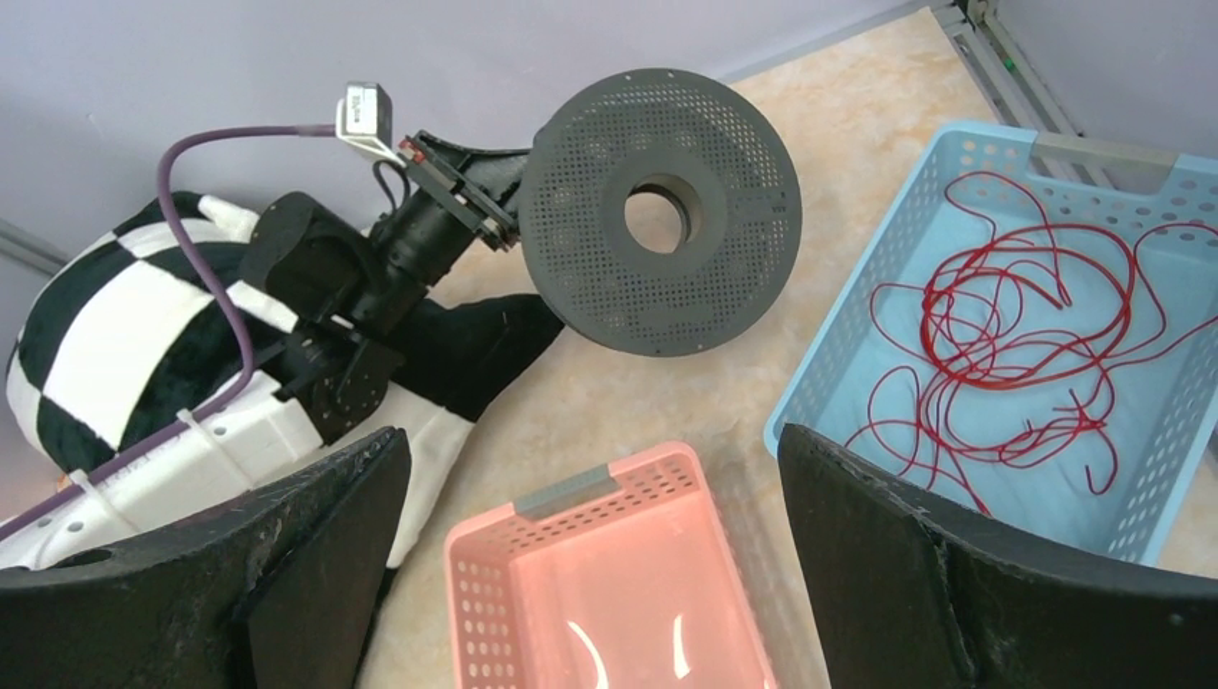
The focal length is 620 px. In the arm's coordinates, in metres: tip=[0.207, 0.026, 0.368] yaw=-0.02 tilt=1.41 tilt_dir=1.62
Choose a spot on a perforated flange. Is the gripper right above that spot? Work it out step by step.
Perforated flange: at (657, 132)
Where the gripper would land: (794, 615)
Offset right in the picture: about -0.024 m
Offset up in the picture: about 0.286 m
Picture right, in the arm's axes = (cos(yaw), sin(yaw)) = (cos(-0.02), sin(-0.02)) = (1.000, -0.020)
Picture up, in the arm's axes = (-sin(yaw), cos(yaw)) = (0.020, 1.000)
Move = offset right * picture right + offset up * picture up = -0.024 * (1.000, -0.020) + 0.286 * (0.020, 1.000) = (-0.018, 0.286) m
Target = tip + move = (0.207, 0.026) + (-0.018, 0.286) = (0.189, 0.312) m
Length of the move = sqrt((-0.018)^2 + 0.286^2) = 0.287 m
Lined up (within 0.02 m)? 0.287 >= 0.02, so no
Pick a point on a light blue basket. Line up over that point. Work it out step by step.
Light blue basket: at (1113, 524)
Where the gripper would land: (794, 615)
Offset right in the picture: about 0.204 m
Offset up in the picture: about 0.042 m
Picture right, in the arm's axes = (cos(yaw), sin(yaw)) = (cos(-0.02), sin(-0.02)) = (1.000, -0.020)
Picture up, in the arm's axes = (-sin(yaw), cos(yaw)) = (0.020, 1.000)
Move = offset right * picture right + offset up * picture up = 0.204 * (1.000, -0.020) + 0.042 * (0.020, 1.000) = (0.205, 0.038) m
Target = tip + move = (0.207, 0.026) + (0.205, 0.038) = (0.412, 0.064) m
Length of the move = sqrt(0.205^2 + 0.038^2) = 0.208 m
Lined up before moving (within 0.02 m)? 0.208 >= 0.02, so no
